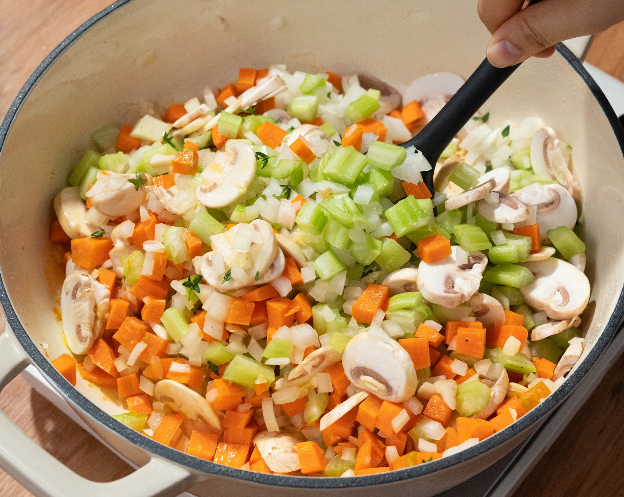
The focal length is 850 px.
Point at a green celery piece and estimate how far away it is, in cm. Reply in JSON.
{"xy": [247, 371], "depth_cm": 39.9}
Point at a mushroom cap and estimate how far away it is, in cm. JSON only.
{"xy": [556, 288], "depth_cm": 41.6}
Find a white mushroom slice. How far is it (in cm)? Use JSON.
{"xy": [78, 313], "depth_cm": 41.5}
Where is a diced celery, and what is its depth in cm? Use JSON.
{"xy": [508, 275], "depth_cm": 41.4}
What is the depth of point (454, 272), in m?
0.400
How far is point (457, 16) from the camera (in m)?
0.463
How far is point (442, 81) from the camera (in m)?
0.489
